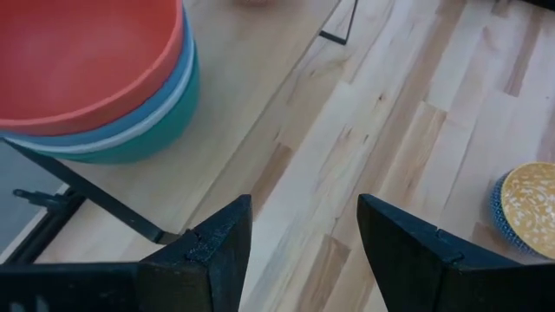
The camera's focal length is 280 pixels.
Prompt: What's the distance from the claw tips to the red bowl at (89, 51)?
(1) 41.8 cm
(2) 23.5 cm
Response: (2) 23.5 cm

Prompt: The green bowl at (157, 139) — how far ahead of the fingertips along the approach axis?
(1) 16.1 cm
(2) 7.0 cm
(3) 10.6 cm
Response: (3) 10.6 cm

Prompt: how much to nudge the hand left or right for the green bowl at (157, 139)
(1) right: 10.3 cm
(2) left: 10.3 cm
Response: (2) left: 10.3 cm

